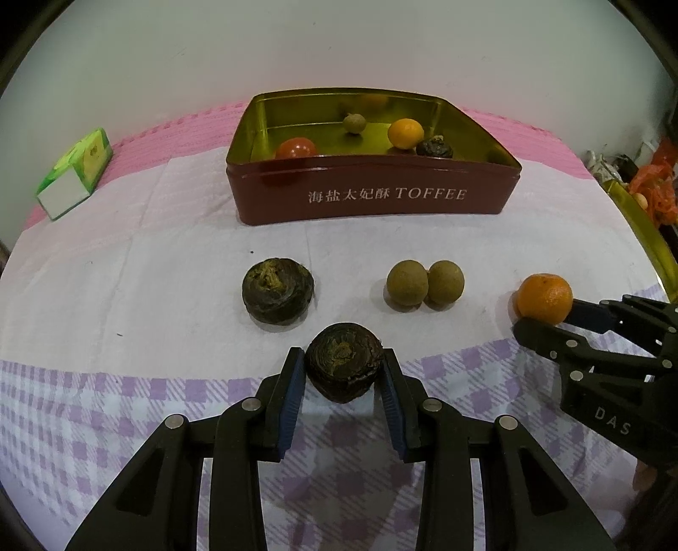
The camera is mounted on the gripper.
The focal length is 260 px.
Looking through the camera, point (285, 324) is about 13.9 cm away.
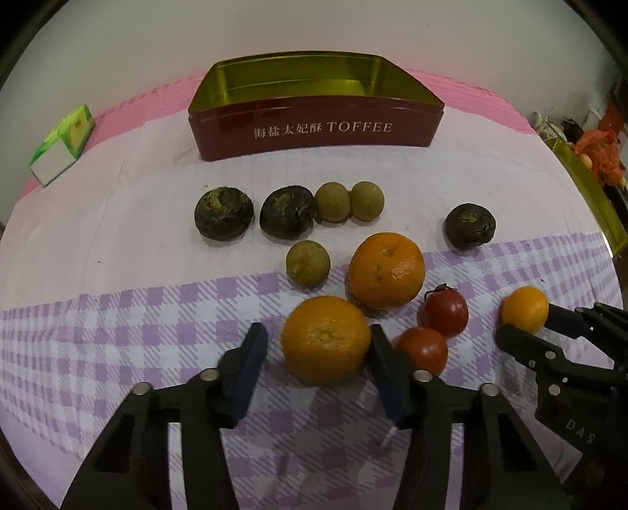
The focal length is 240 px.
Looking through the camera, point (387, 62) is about 23.9 cm away.
